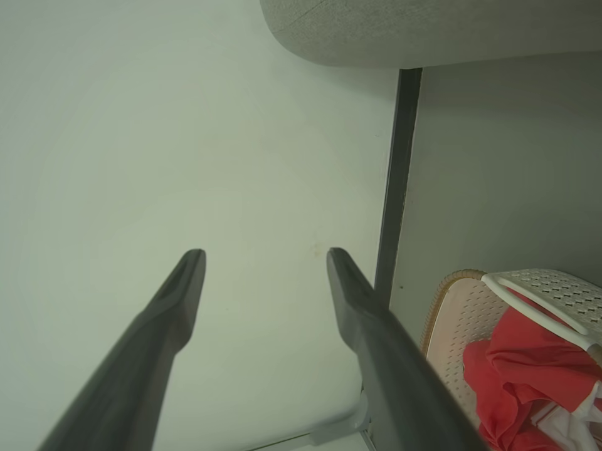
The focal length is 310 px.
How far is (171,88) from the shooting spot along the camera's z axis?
0.485m

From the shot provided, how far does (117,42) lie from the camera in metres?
0.438

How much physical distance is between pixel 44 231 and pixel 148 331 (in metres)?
0.586

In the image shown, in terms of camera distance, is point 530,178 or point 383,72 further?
point 383,72

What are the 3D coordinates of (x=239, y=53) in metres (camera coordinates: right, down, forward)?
(-0.098, -0.272, 0.499)

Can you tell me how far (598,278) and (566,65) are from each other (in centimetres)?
25.7

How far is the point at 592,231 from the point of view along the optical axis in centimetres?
38.0

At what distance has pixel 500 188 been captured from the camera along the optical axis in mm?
490

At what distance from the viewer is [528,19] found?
0.642 feet

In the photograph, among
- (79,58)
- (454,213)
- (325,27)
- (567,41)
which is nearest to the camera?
(567,41)

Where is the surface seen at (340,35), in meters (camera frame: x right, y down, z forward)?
(0.037, -0.179, 0.303)

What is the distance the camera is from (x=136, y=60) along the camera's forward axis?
1.493 ft

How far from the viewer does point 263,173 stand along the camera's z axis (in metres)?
0.587

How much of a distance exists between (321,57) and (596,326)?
0.416m

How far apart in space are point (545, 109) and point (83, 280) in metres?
0.781

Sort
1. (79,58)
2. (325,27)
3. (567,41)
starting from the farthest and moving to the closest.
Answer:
(79,58) → (325,27) → (567,41)

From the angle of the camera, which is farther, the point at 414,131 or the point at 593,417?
the point at 414,131

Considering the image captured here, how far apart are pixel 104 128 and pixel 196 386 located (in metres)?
0.631

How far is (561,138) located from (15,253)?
0.840m

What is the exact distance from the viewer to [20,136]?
435 millimetres

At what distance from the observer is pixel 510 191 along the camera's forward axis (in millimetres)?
475

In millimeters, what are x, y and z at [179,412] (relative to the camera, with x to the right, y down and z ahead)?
(-323, 497, 756)

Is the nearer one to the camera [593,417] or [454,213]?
[593,417]
